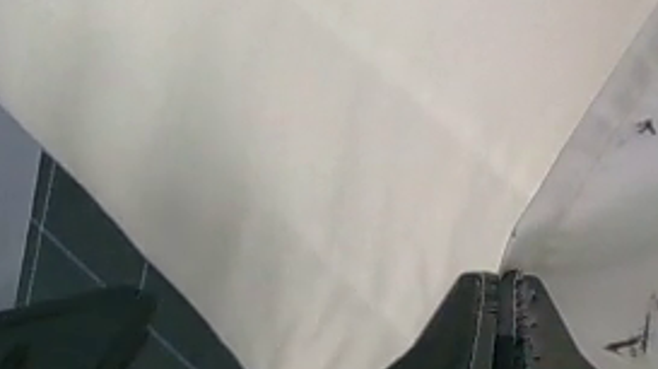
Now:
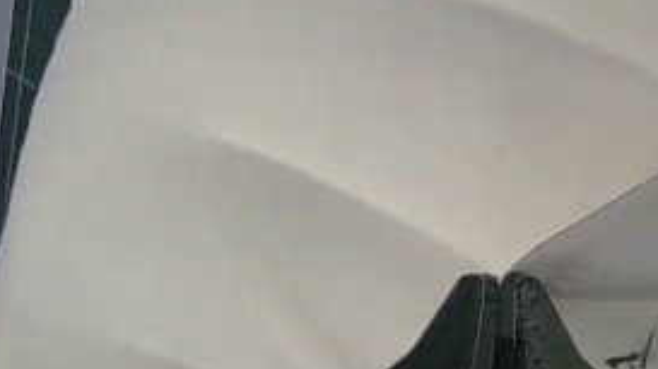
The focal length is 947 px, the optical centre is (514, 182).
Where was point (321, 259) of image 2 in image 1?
[334, 231]
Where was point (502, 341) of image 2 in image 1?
on the gripper
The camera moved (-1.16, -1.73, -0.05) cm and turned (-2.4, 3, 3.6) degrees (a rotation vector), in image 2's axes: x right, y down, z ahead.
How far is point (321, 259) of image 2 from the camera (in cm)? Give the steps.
Same point in image 1: (334, 231)
Lens distortion: small
With the camera's turn undone = (334, 231) rotated by (2.4, -3, -3.6) degrees = (285, 205)
Parallax in y = 205 - 259 = -54 px
Pixels from centre = 205 - 182 = 23 px
Depth = (focal length * move down - pixels from centre * move ahead) / parallax = (947 * (-1.73) - 23 * (-0.05)) / (-54) = (-1638.31 - (-1.15)) / (-54) = -1637.16 / (-54) = 30.3 cm
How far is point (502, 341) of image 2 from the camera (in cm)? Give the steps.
Same point in image 1: it moves with the camera, so can't triangulate
Depth by eye: about 11.7 cm
